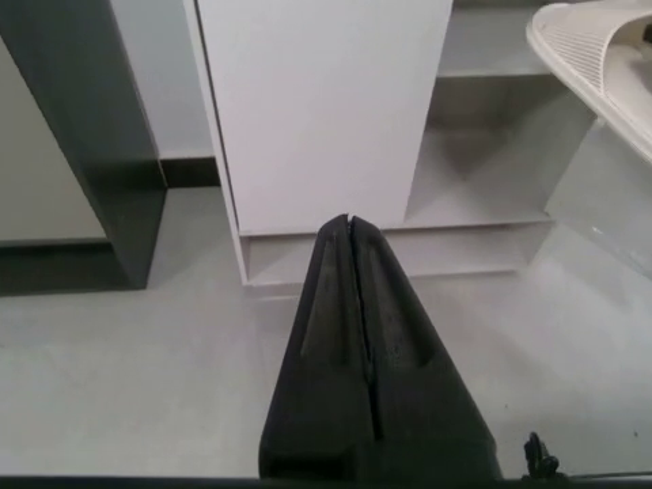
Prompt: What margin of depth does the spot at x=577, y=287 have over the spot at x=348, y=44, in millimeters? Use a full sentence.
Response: Depth-wise, the spot at x=577, y=287 exceeds the spot at x=348, y=44 by 297 millimetres.

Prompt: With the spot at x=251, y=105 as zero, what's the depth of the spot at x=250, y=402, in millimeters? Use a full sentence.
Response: The extra depth of the spot at x=250, y=402 over the spot at x=251, y=105 is 127 millimetres.

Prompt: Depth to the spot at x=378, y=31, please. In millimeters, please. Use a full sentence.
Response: The camera is separated from the spot at x=378, y=31 by 401 millimetres.

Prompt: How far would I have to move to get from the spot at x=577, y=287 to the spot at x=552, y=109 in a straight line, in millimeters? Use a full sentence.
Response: From the spot at x=577, y=287 to the spot at x=552, y=109 it is 286 millimetres.

